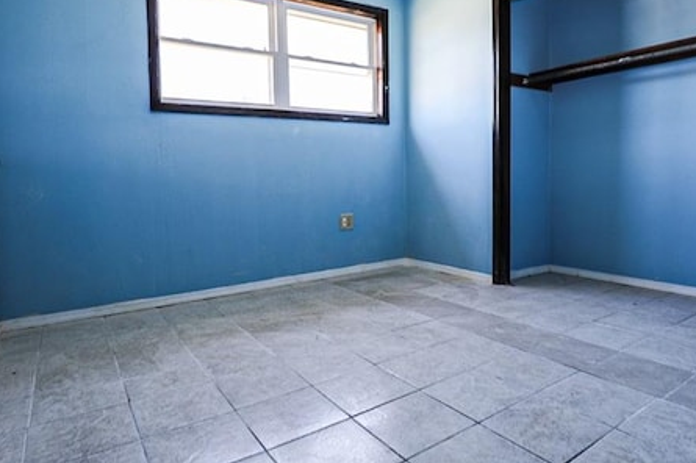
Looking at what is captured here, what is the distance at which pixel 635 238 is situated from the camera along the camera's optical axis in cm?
308

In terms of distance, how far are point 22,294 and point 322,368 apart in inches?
74.4

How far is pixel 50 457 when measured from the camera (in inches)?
57.8

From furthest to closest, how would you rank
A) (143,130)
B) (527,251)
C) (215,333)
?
1. (527,251)
2. (143,130)
3. (215,333)

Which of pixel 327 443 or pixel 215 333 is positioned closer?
pixel 327 443

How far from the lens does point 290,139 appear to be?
3.43 meters

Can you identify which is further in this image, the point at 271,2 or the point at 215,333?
the point at 271,2

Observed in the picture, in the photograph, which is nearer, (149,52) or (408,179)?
(149,52)

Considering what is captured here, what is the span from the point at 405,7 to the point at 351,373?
3.36 m

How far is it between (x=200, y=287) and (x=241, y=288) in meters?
0.28

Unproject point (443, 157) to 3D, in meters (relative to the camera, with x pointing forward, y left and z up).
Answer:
(3.62, -0.83, 0.64)

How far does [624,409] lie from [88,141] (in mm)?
3090

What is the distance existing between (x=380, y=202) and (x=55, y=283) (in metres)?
2.38

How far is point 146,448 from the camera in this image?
4.85 feet

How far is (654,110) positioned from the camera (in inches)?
114

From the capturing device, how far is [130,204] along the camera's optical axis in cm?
292

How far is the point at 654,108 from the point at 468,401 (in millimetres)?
2658

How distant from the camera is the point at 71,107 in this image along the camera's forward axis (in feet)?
8.94

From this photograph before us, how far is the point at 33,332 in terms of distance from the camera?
2644mm

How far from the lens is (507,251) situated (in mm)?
3216

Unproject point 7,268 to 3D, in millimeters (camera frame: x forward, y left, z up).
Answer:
(2654, 1881, -189)

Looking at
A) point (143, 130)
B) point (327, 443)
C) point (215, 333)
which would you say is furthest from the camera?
point (143, 130)

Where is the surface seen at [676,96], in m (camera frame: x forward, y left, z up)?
(2.75, -2.30, 0.95)
